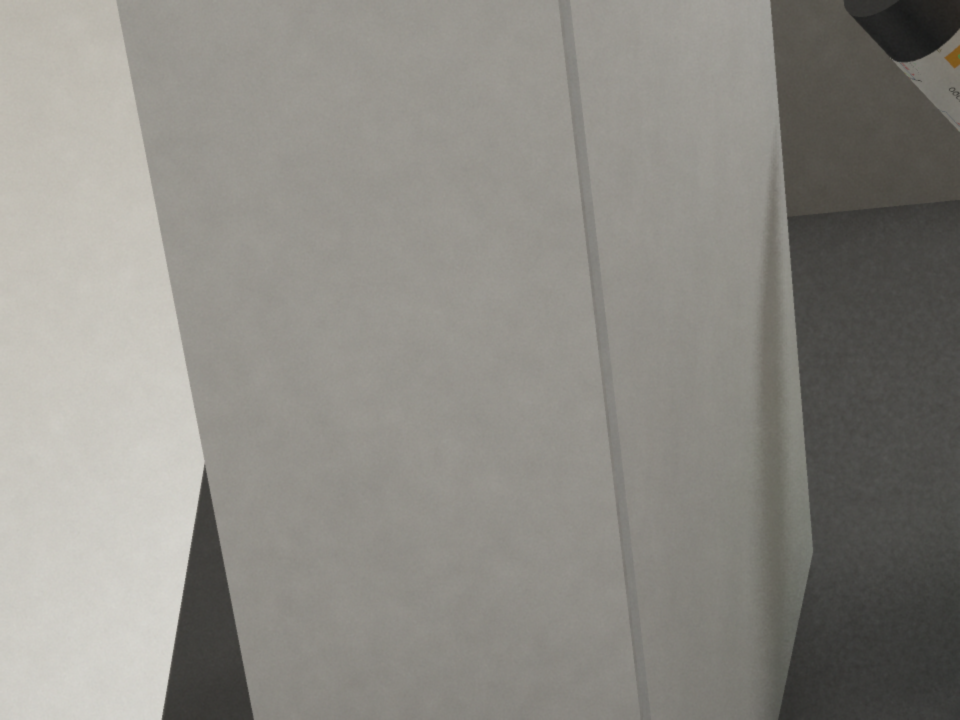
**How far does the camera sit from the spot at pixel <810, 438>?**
The depth is 2.02 m.

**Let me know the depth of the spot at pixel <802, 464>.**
It's 1.86 m away.

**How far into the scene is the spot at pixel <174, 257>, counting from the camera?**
Around 1.31 m.

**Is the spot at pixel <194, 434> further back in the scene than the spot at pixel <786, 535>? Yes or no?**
yes

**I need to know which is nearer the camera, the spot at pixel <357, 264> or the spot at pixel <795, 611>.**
The spot at pixel <357, 264>, I think.

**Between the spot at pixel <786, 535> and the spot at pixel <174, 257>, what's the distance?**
Best guess: 0.59 m.

